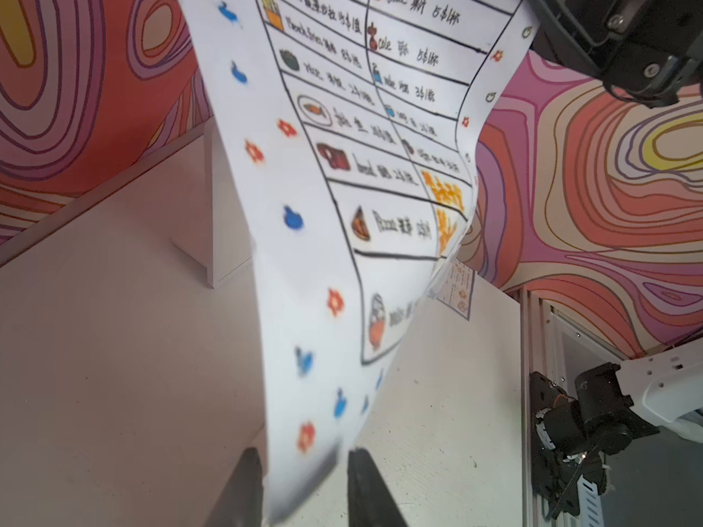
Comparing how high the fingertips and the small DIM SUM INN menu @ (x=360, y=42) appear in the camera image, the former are lower.
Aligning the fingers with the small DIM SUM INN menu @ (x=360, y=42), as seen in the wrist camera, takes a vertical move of 97 millimeters up.
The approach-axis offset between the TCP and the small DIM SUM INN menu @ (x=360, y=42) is 139 millimeters.
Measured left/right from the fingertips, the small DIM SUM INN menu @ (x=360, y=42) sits 28 millimeters right.
